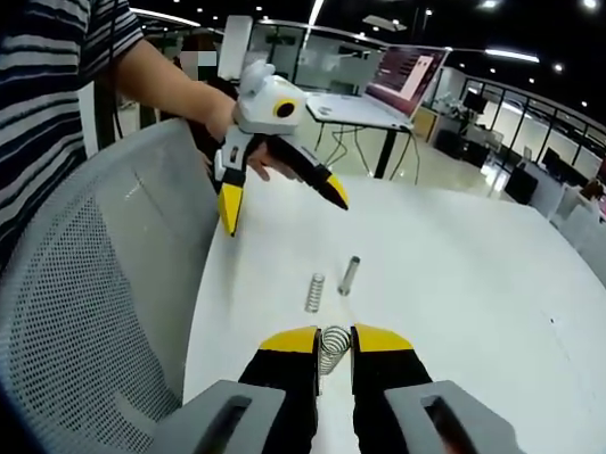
1. Estimate the true distance between the held spring at 335,344 and the spot at pixel 139,306. (in millimeters) Format: JSON
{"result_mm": 213}
2. Range to the held spring at 335,344? (in millimeters) Format: JSON
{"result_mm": 115}
3. Now determine: the laptop at 409,73 or the spot at pixel 458,354, which is farther from the camera? Format: JSON
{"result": "laptop at 409,73"}
4. How far back from the lens is the spot at pixel 139,306? (in millimeters) Format: JSON
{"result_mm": 205}
5. Taking the spot at pixel 157,389 as the reference, how far behind it is the spot at pixel 467,289 in depth? (in millimeters) Format: JSON
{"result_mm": 148}
6. In this picture, how far from the camera is the spot at pixel 182,236? (in millimeters) Format: JSON
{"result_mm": 309}
7. Which is at less depth: the spot at pixel 263,183 or the spot at pixel 406,176? Format: JSON
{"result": "spot at pixel 263,183"}
